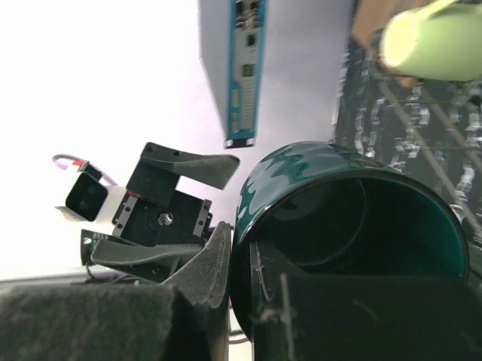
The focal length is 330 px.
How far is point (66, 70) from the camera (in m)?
0.669
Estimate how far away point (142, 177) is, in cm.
35.4
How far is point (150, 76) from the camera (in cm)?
71.0
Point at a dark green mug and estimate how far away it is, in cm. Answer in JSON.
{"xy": [354, 221], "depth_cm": 19.3}
